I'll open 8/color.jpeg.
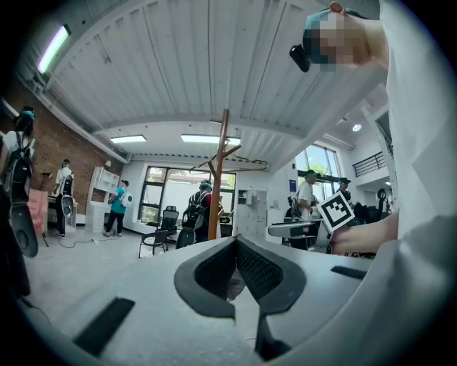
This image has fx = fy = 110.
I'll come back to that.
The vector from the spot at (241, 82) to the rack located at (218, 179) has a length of 1.7 meters.
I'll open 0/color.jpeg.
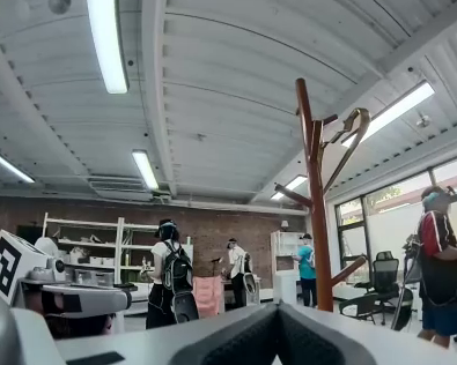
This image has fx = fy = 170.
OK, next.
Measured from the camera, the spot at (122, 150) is 3.1 meters away.
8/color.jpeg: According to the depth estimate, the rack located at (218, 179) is 0.4 meters from the camera.
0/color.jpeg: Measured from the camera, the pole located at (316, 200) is 0.3 meters away.
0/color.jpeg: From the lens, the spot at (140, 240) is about 4.1 meters away.
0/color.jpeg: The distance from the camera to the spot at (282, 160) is 3.1 meters.
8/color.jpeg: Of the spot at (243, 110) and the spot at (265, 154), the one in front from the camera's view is the spot at (243, 110).
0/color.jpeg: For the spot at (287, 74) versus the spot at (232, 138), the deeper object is the spot at (232, 138).
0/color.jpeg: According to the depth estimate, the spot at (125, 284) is 2.0 meters from the camera.
